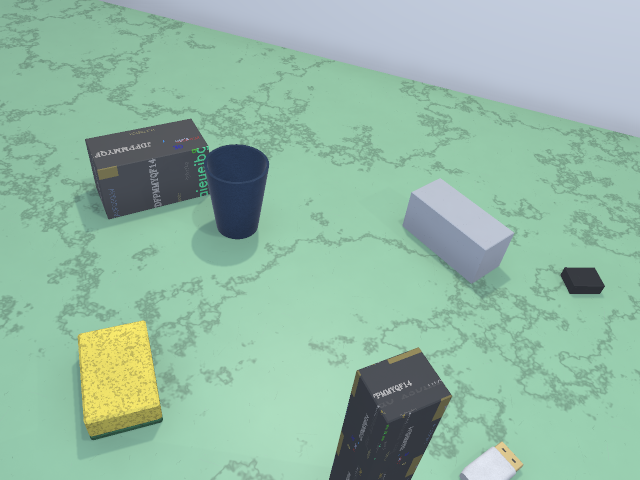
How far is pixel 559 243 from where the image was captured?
69.9 cm

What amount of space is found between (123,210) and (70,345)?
181 millimetres

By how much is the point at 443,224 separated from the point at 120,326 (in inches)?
13.89

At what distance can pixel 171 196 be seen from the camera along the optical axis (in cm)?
67.6

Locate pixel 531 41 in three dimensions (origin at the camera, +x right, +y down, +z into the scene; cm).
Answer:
(31.6, -29.7, 85.2)

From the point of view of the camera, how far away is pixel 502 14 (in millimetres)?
841

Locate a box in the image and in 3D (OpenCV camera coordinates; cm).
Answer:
(457, 229), at (15.0, -1.1, 62.0)

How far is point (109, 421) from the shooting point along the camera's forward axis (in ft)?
1.509

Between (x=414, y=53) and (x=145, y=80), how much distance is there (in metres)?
0.428

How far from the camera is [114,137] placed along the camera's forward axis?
648 mm

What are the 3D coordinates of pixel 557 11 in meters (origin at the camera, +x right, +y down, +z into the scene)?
(0.339, -0.326, 0.814)

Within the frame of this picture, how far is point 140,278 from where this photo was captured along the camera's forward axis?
23.58 inches

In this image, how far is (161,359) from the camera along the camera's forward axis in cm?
53.3

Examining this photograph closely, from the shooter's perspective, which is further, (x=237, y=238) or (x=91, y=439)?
(x=237, y=238)

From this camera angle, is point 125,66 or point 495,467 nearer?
point 495,467

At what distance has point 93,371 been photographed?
1.585 ft

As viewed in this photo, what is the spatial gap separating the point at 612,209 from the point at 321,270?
1.357ft

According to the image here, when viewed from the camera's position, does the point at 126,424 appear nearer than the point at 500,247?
Yes
